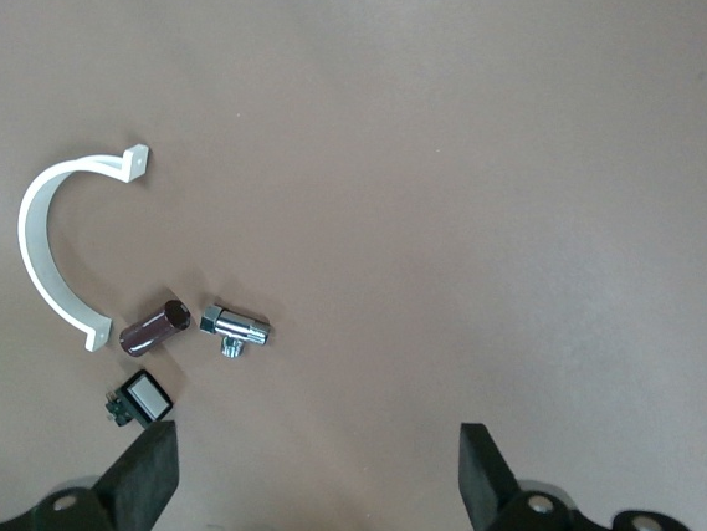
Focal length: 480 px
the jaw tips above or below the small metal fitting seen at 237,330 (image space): below
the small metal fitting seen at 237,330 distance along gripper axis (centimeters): 25.2
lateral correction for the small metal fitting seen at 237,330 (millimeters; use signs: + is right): -85
